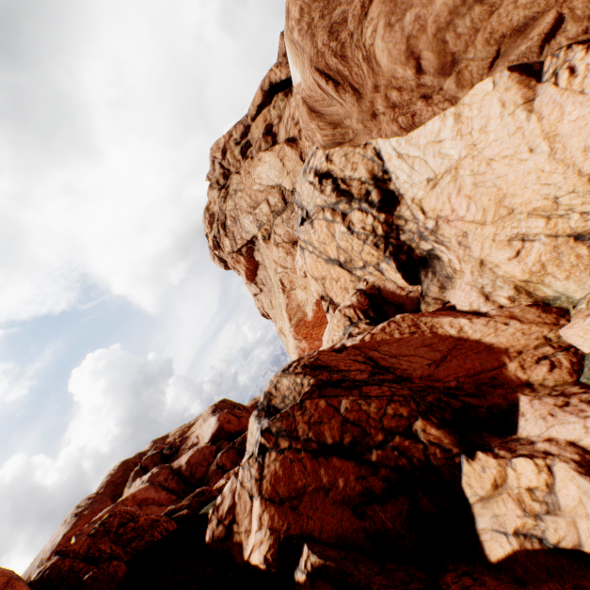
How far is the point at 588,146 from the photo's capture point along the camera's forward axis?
7.04m

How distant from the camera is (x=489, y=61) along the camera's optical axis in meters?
8.87

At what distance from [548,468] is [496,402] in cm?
205

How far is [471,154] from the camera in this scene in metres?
10.0

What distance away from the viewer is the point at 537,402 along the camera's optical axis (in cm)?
613

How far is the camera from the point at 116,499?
4608 centimetres

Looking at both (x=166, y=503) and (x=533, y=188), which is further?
(x=166, y=503)

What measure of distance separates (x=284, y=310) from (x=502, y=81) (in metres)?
22.2

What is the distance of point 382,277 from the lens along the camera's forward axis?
45.4 feet

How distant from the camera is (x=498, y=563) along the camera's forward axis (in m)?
4.89

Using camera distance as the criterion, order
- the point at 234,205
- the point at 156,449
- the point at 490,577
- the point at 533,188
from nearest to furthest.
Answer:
the point at 490,577, the point at 533,188, the point at 234,205, the point at 156,449

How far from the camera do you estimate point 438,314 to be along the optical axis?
10.2m

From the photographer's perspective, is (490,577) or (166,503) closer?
(490,577)

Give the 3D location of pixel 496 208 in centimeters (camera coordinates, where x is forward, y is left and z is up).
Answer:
(923, -620, 267)

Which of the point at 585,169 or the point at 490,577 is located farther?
the point at 585,169

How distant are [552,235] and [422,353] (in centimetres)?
460

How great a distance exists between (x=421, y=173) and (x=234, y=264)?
1055 inches

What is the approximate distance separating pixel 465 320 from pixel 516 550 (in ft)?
19.0

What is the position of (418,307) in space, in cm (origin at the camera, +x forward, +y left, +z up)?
(1218, -500, -50)

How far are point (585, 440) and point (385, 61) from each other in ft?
39.6

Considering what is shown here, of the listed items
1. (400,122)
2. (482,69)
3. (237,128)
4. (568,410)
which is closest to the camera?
(568,410)

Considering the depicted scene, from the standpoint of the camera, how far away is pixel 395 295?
13.0 m

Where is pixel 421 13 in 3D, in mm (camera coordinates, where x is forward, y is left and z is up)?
(9108, -3822, 8527)
